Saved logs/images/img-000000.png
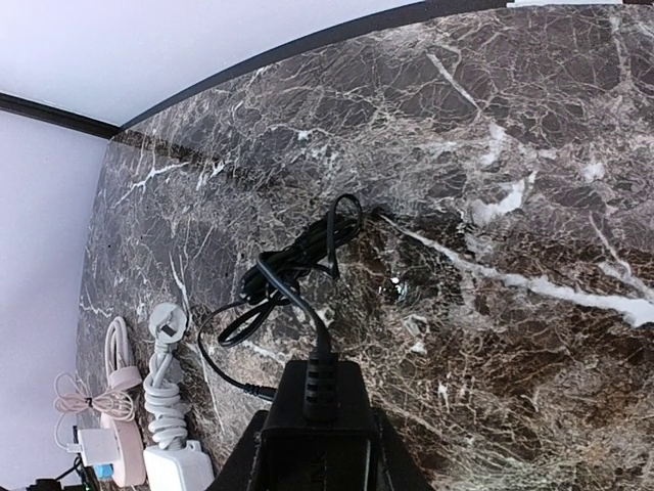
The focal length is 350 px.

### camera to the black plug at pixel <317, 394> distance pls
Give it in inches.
3.2 inches

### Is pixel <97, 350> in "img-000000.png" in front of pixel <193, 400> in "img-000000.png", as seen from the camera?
No

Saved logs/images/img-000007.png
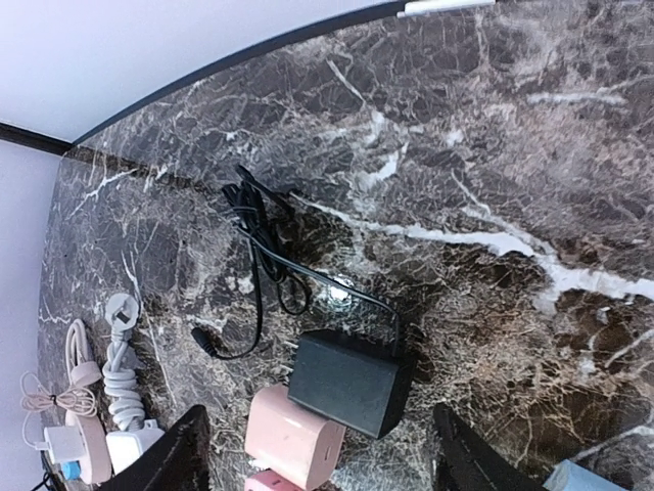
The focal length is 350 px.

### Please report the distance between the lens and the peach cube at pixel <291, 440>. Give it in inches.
5.7 inches

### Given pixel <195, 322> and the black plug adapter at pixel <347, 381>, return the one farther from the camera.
Pixel <195, 322>

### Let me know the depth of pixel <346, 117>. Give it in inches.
7.3 inches

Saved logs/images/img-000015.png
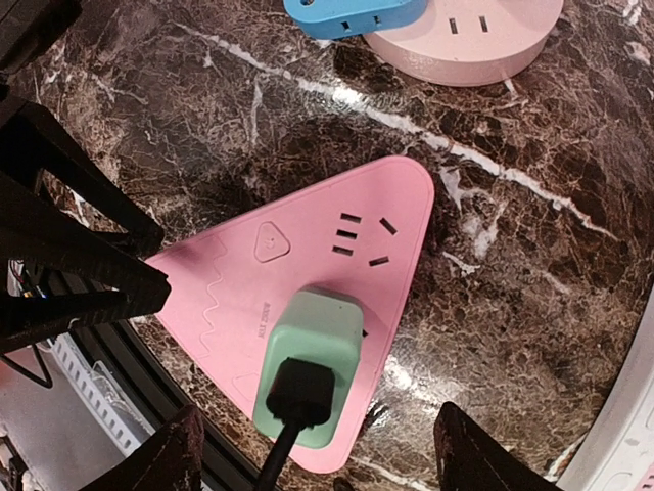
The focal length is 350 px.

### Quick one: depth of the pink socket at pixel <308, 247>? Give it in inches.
5.2 inches

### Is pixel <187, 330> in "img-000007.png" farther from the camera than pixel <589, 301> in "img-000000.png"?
Yes

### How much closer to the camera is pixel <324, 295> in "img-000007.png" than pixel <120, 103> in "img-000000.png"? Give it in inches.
11.9 inches

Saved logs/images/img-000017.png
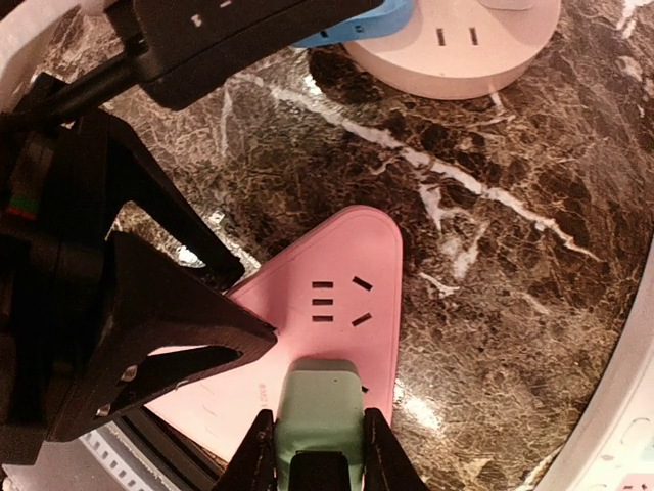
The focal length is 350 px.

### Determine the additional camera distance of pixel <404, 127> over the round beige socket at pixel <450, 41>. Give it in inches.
1.4 inches

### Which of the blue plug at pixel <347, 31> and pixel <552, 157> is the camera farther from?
Pixel <552, 157>

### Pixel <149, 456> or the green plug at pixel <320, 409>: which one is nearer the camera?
The green plug at pixel <320, 409>

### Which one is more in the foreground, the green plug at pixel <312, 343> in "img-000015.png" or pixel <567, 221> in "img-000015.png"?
The green plug at pixel <312, 343> in "img-000015.png"

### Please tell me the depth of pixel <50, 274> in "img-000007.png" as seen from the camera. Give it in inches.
20.5 inches

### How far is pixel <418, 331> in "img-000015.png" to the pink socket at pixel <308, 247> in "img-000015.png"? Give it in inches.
2.8 inches

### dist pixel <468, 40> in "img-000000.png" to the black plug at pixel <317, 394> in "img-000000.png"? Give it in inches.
6.6 inches

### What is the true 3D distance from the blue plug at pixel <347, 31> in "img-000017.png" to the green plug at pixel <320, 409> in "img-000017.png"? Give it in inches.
4.8 inches

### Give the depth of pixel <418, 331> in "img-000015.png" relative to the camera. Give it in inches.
6.2 inches

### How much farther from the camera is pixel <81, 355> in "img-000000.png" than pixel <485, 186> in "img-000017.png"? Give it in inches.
17.2 inches

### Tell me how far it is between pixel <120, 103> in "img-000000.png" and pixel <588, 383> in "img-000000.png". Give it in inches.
25.2 inches

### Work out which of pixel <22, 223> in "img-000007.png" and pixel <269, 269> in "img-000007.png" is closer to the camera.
Pixel <269, 269> in "img-000007.png"

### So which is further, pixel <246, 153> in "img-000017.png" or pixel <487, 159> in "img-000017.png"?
Pixel <246, 153> in "img-000017.png"

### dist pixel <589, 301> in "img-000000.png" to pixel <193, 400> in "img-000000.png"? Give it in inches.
10.8 inches

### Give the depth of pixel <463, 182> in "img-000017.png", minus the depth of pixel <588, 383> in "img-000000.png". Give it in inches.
1.8 inches

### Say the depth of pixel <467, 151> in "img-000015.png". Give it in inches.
5.6 inches

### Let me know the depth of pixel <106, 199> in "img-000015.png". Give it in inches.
4.6 inches

